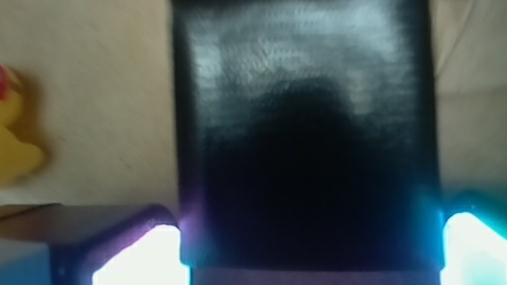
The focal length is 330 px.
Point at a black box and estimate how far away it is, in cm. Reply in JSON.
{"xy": [303, 124], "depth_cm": 7.6}
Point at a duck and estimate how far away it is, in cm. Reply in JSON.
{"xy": [8, 155], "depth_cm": 7.5}
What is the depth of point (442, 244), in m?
0.08
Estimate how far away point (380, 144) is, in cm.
7.5
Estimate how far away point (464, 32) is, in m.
0.07
